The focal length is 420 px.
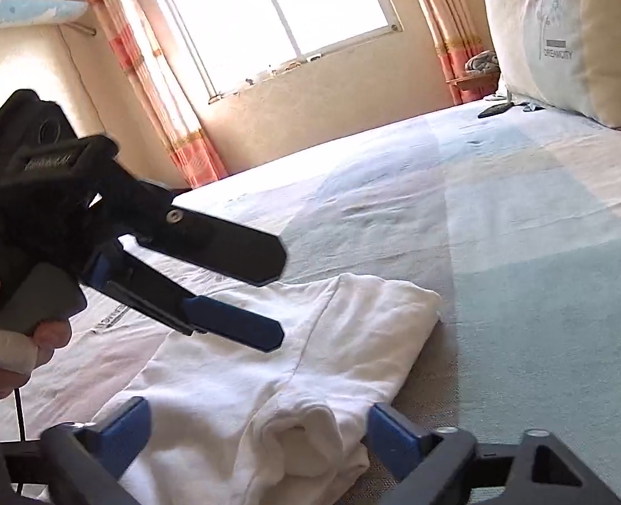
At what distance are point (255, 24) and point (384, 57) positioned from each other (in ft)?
2.910

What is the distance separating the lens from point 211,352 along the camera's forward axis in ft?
0.982

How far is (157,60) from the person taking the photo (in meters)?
2.518

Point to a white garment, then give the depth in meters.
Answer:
(330, 349), 0.248 meters

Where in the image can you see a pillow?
(578, 28)

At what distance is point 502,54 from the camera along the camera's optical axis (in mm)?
915

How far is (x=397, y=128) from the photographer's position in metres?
1.319

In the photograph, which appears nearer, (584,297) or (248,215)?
(584,297)

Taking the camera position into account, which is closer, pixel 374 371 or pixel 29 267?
pixel 29 267

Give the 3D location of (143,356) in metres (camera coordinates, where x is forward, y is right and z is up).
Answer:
(0.397, -0.170, -0.104)

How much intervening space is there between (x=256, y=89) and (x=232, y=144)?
42.8 centimetres

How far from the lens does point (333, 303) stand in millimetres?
293

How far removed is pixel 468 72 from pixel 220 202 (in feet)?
4.325

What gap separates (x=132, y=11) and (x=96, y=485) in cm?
311.5

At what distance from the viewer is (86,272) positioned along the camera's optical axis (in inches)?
6.61

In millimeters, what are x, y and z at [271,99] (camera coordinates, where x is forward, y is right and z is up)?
(2614, -232, 1004)

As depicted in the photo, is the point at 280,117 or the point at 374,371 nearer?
the point at 374,371

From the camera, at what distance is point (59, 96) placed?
228.2 centimetres

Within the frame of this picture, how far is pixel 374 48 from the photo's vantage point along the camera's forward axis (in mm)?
2326
